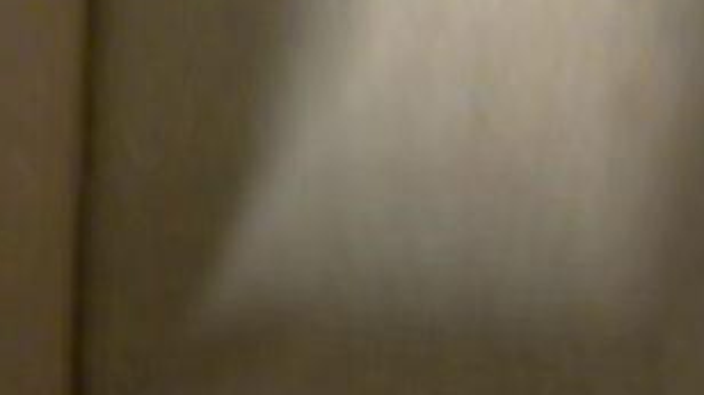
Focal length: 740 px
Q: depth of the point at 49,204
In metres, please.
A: 0.046
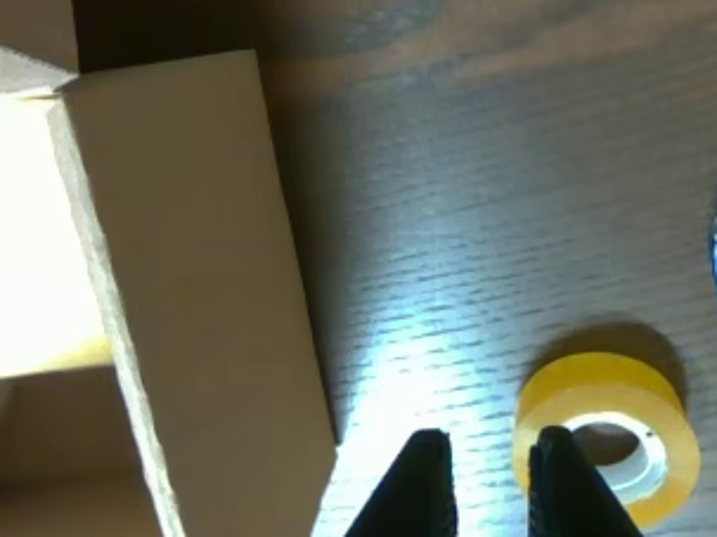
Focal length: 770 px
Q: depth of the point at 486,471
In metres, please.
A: 0.257
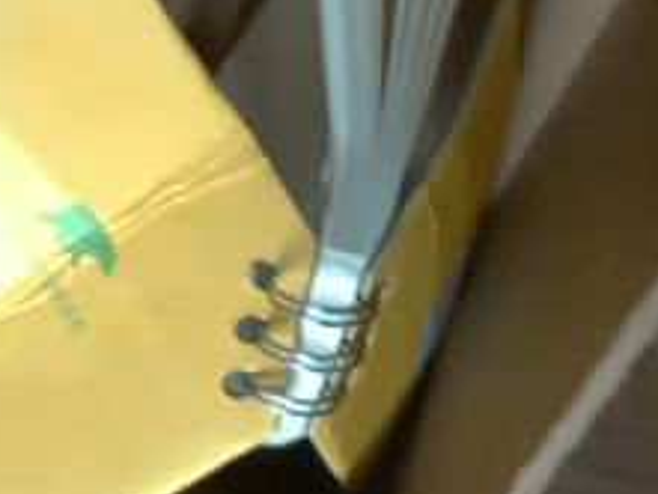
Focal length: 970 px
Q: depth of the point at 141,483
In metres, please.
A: 0.142
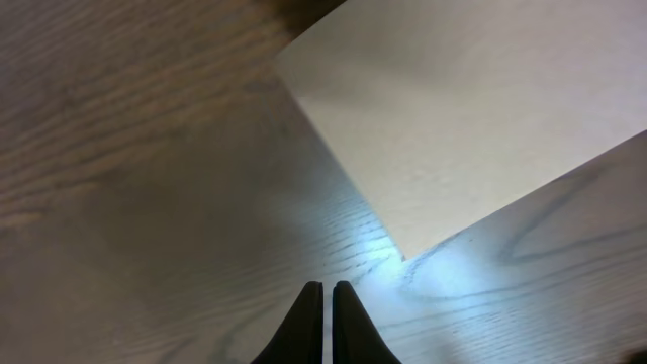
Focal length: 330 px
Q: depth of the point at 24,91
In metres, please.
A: 0.286
